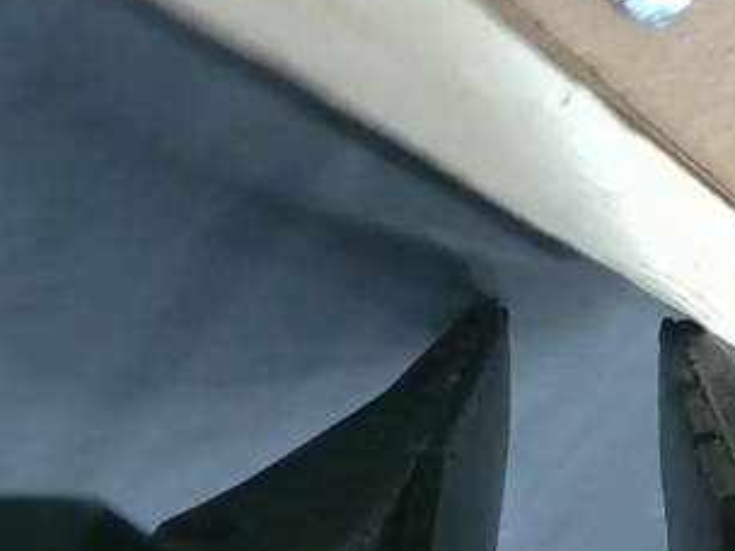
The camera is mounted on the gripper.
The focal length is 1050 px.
1. From this vantage point, how far off is the spot at pixel 591,520?
1) 20.1 cm
2) 10.1 cm
3) 39.9 cm
1
2. More than 7.2 cm between the camera and the spot at pixel 327,397?
1) No
2) Yes
2
3. does the spot at pixel 228,414 exceed 33 cm in distance from the camera
1) Yes
2) No
2
4. Is the spot at pixel 375,51 farther from the camera than the spot at pixel 670,310, or is it the other way around?
1) the spot at pixel 375,51
2) the spot at pixel 670,310
2
5. Give me the range from the camera to the spot at pixel 182,245.
1) 12.4 cm
2) 8.7 cm
1
6. What is the direct line distance between the spot at pixel 274,361 and the spot at pixel 591,520?
1) 8.8 cm
2) 5.4 cm
3) 3.3 cm
1
7. Find the distance between the spot at pixel 274,361 and the camera.
1) 14.2 cm
2) 25.4 cm
1
